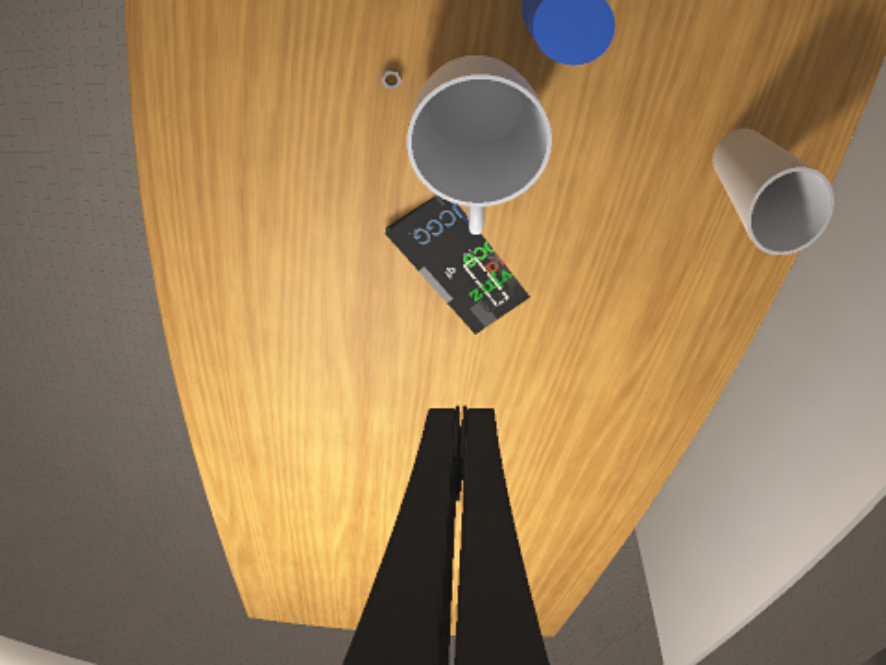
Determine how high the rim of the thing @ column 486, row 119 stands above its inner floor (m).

0.077

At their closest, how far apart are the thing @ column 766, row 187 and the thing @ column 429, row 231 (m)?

0.192

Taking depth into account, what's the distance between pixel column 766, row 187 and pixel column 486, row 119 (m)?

0.231

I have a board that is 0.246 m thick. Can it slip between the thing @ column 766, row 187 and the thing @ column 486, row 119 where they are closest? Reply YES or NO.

NO.

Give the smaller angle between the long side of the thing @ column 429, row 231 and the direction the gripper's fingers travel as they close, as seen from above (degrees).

58

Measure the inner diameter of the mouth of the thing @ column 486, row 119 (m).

0.083

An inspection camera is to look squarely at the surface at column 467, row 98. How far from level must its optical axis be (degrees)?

90

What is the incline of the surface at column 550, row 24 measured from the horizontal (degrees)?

0

